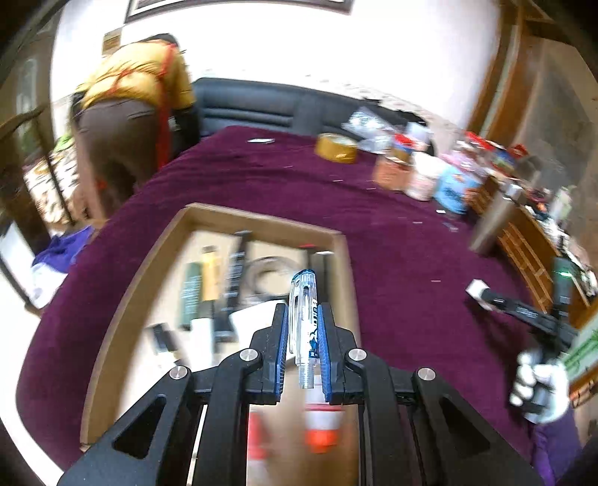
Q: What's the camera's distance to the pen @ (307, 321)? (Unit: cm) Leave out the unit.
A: 11
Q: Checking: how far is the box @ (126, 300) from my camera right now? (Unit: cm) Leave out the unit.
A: 16
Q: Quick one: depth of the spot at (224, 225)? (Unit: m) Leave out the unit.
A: 0.29
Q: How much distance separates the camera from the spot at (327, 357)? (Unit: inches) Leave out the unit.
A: 3
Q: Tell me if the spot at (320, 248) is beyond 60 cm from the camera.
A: No
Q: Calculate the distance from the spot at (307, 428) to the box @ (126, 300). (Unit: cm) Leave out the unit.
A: 19
